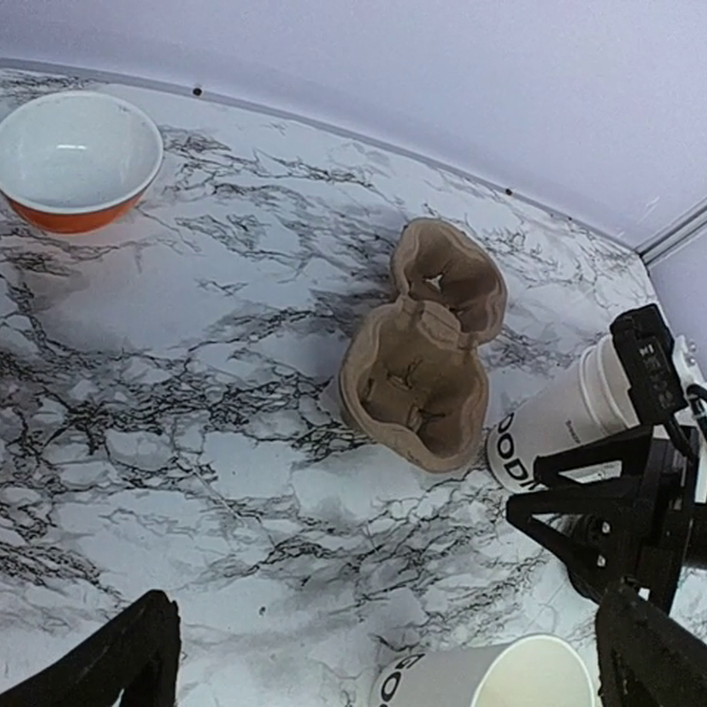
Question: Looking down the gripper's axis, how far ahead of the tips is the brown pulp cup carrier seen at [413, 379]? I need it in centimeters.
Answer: Estimated 26.4 centimeters.

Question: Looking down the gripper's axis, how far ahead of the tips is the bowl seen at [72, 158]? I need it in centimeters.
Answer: Estimated 25.4 centimeters.

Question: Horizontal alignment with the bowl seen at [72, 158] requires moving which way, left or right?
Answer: Left.

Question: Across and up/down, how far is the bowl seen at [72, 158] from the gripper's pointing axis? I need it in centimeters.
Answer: In the tool frame, pointing the fingers straight at the bowl seen at [72, 158] calls for a shift of 21.8 centimeters to the left and 10.0 centimeters up.

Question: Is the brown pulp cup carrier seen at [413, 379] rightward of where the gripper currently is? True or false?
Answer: True

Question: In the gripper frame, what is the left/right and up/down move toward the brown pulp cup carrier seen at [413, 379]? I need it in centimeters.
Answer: Move 2.2 centimeters to the right and 7.5 centimeters down.

